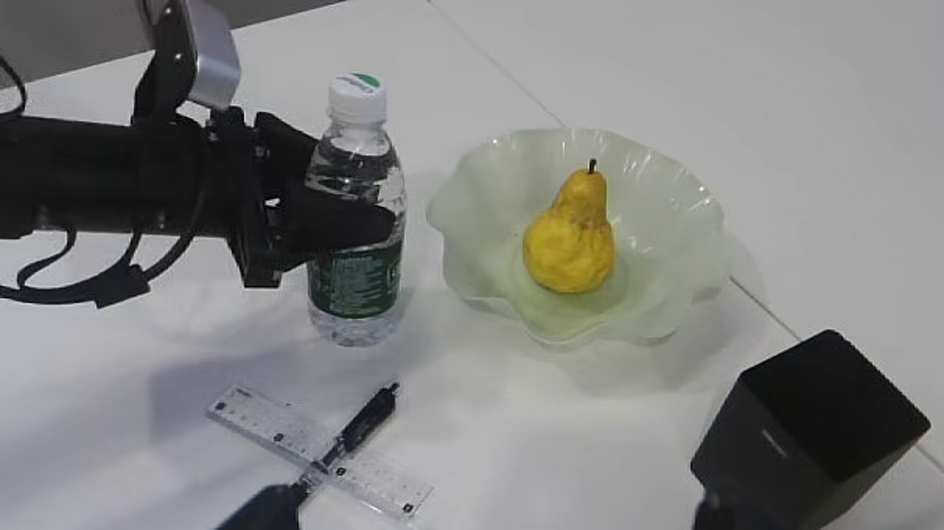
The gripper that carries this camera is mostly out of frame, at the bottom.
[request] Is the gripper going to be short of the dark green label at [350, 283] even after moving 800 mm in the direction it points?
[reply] No.
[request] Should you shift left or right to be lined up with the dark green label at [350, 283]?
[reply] Left, judging by the image.
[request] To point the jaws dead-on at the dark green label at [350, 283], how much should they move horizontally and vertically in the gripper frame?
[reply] Go 85 mm left and 95 mm down.
